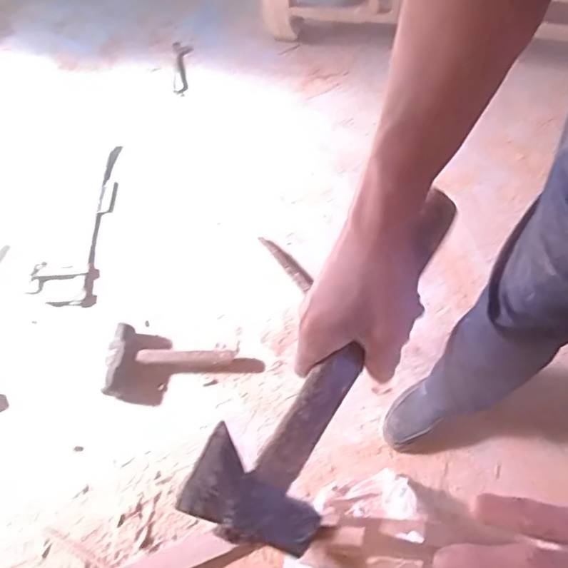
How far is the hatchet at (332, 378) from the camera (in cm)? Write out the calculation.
Opposite edges: (432, 189), (276, 549)
Real span ≈ 28.2 cm
Span in the image = sqrt((432 - 276)^2 + (549 - 189)^2) = 392 px
Focal length ≈ 510 px
Depth = focal length * real span / span in the image = 510 * 28.2 / 392 = 36.7 cm
